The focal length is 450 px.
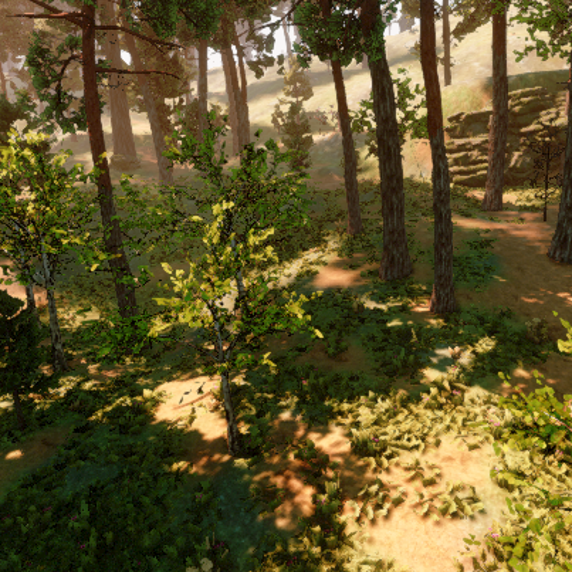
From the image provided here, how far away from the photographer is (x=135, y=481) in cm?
1054

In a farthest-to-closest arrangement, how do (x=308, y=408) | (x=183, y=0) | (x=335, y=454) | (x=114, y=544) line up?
(x=183, y=0), (x=308, y=408), (x=335, y=454), (x=114, y=544)

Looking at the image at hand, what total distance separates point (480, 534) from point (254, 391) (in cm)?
679

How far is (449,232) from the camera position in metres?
14.2

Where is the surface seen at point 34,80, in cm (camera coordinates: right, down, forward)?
(-920, -769, 1693)

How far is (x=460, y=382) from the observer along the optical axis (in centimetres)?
1170

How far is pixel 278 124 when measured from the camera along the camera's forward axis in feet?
180

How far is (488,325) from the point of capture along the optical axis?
546 inches

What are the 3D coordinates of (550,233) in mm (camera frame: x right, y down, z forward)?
(12677, -2532, 20444)

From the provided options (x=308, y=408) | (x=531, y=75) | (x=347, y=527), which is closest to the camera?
(x=347, y=527)

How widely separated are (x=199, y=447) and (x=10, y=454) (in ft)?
15.0

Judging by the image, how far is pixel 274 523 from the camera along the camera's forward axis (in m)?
9.04

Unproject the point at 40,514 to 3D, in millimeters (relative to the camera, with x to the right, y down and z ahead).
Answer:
(-4736, 4377, 10128)

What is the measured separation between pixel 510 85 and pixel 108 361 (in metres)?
35.6

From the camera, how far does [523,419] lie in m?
10.3

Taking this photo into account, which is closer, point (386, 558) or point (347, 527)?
point (386, 558)

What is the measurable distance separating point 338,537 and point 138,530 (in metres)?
3.78

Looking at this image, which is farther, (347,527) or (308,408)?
(308,408)

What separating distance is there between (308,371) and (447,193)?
6.94 metres

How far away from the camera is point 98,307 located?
2453 cm

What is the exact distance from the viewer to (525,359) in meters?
12.2

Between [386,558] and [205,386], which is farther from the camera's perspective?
[205,386]

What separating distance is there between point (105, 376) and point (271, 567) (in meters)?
9.84
